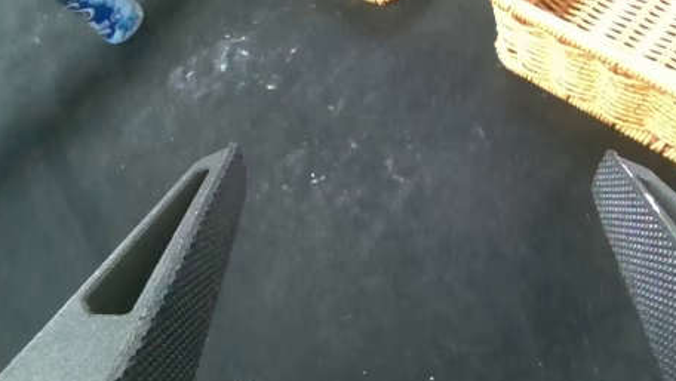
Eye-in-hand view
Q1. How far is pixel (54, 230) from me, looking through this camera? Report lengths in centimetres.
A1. 44.1

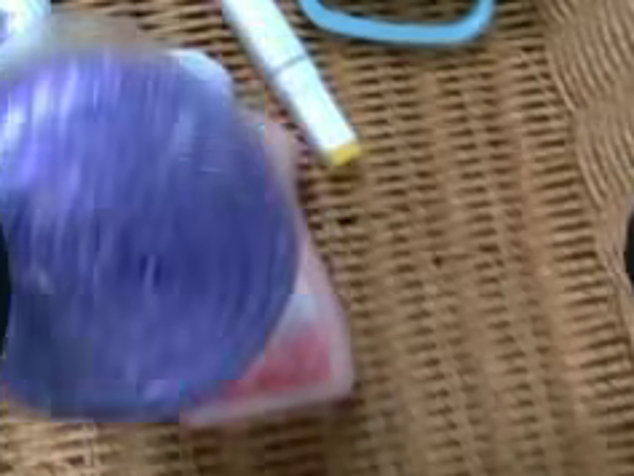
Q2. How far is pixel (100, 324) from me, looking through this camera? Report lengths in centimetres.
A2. 13.2

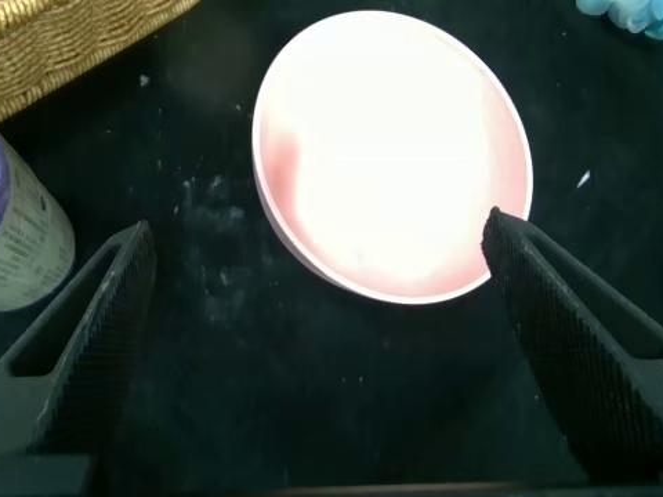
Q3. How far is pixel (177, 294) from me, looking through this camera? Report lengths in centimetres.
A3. 23.7

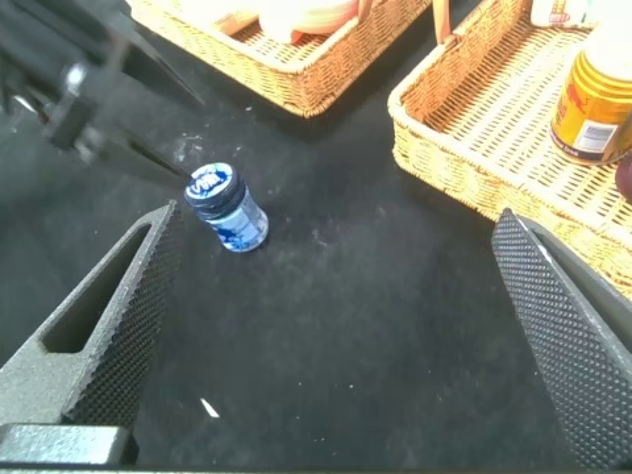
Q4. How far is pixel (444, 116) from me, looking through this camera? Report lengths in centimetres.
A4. 42.0

